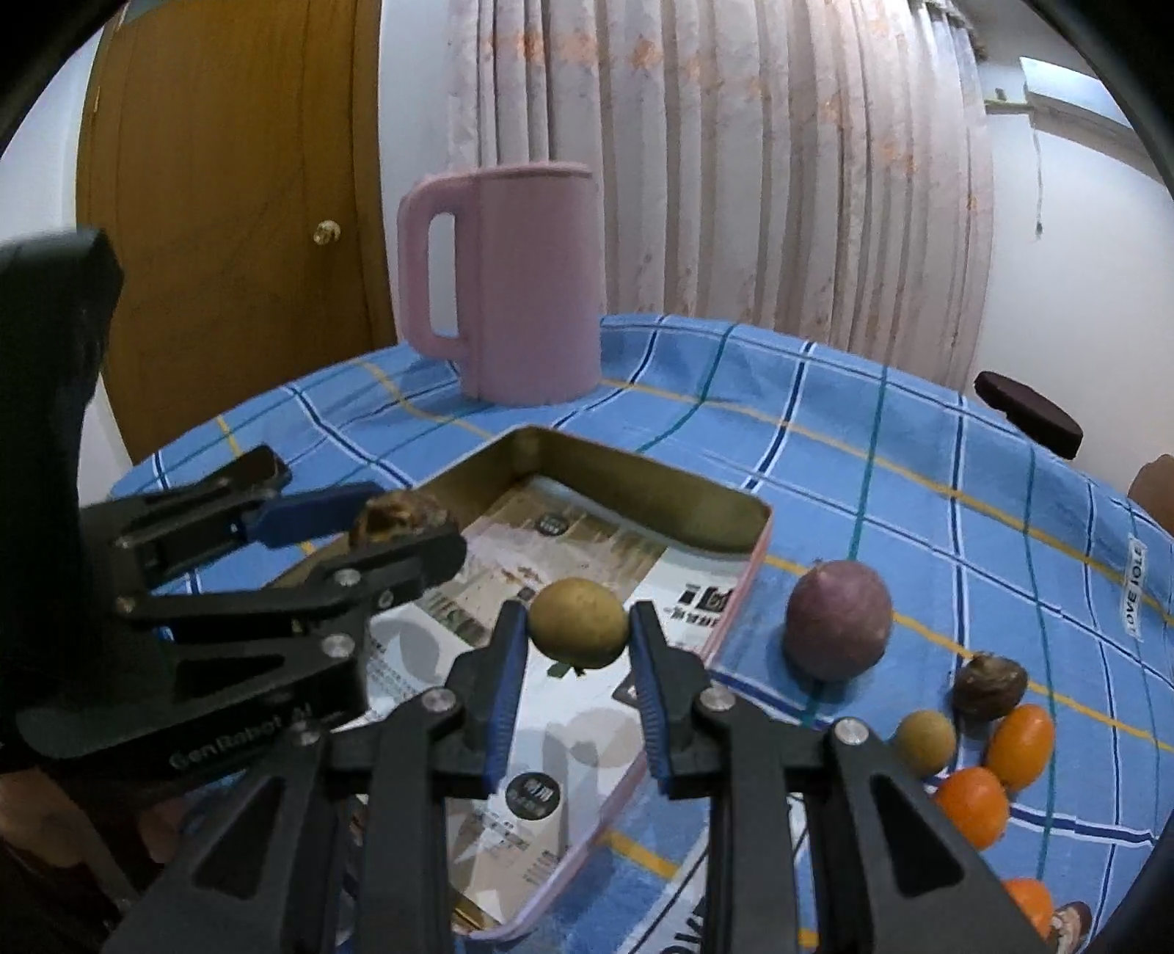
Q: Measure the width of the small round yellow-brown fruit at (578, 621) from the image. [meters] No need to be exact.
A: Roughly 0.03 meters.
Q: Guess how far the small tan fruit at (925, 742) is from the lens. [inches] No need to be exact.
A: Roughly 4 inches.
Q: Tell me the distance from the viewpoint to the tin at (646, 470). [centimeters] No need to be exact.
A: Roughly 23 centimeters.
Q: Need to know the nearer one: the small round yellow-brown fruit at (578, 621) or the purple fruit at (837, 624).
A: The small round yellow-brown fruit.
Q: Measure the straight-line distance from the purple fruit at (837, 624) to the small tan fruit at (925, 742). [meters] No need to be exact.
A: Roughly 0.06 meters.
